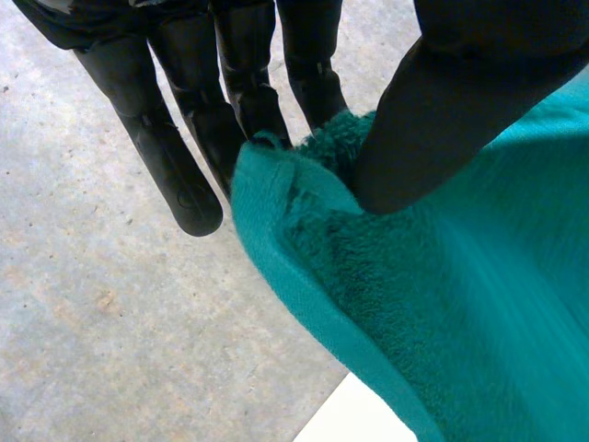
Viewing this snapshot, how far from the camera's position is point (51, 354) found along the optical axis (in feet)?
1.853

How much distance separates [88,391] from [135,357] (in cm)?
8.2

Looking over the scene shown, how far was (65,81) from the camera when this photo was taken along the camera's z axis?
641mm

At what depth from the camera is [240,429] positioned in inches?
24.87

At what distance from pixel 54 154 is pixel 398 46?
0.799 meters

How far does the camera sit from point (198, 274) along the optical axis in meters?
0.655

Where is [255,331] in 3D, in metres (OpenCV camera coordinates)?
(-0.074, 0.200, 0.669)

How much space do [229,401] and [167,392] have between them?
10.7 cm

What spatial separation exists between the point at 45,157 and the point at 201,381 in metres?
0.468

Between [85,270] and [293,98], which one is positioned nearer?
[85,270]

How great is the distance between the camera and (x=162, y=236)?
2.122 feet

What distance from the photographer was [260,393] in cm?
65.3

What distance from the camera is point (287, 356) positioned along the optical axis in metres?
0.679

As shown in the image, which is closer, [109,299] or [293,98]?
[109,299]

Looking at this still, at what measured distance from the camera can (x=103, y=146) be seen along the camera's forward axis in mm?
642

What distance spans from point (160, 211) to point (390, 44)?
683mm

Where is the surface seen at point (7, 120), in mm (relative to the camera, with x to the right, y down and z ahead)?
(-483, -175, 602)

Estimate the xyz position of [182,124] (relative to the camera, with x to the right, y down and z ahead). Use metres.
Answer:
(-0.217, -0.192, 0.694)

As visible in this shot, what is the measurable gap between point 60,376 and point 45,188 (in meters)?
0.306

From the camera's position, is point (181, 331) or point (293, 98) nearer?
point (181, 331)

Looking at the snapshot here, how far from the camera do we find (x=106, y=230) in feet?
2.034
